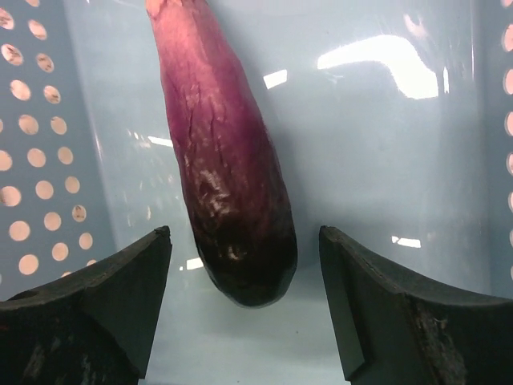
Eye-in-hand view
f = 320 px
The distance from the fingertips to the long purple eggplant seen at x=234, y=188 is 1.6 in.
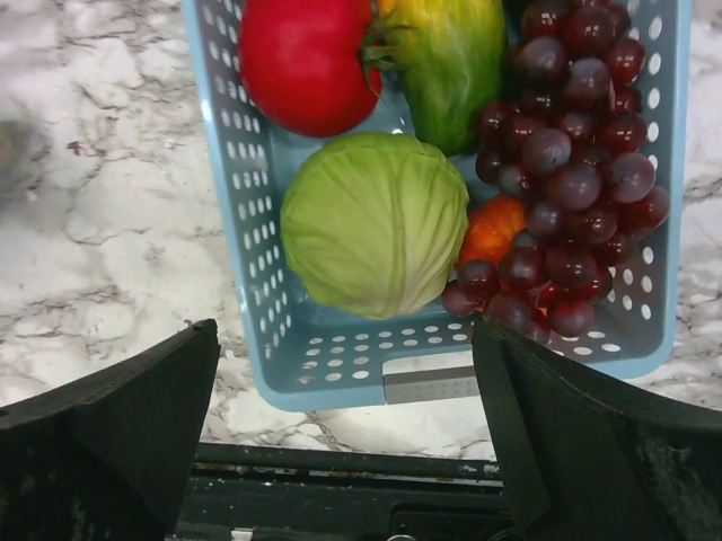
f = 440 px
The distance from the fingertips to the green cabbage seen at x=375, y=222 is 2.6 in.
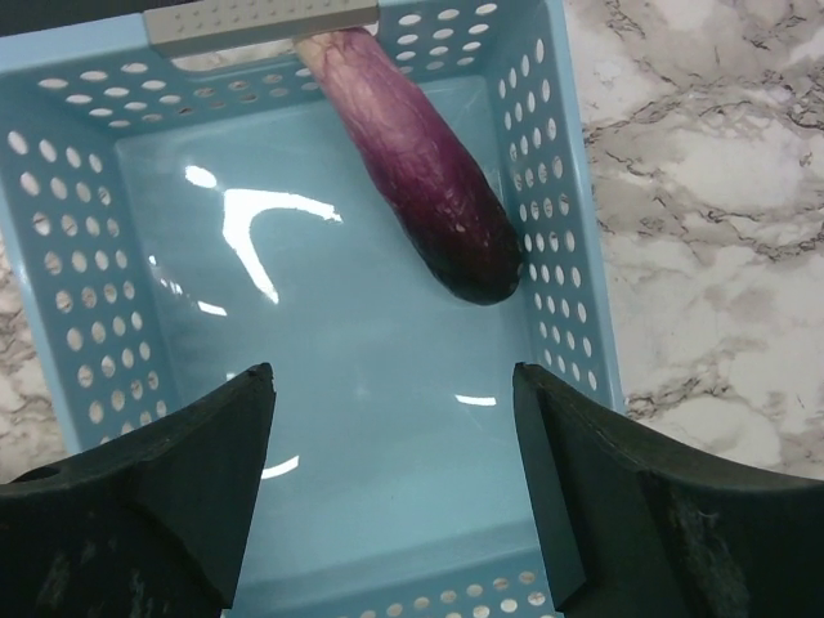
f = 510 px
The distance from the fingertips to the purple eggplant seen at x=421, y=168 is 3.8 in.
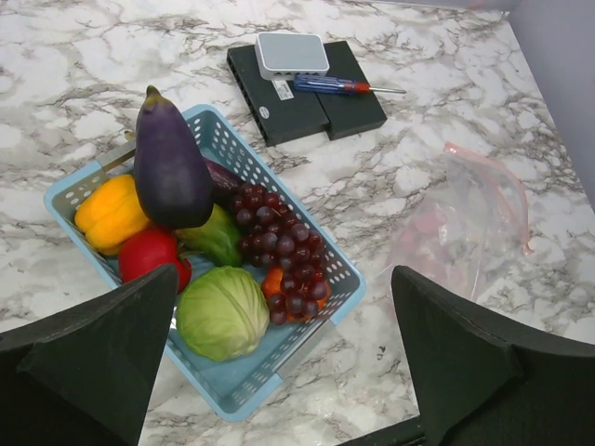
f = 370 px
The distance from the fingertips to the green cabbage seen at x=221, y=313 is 9.2 in.
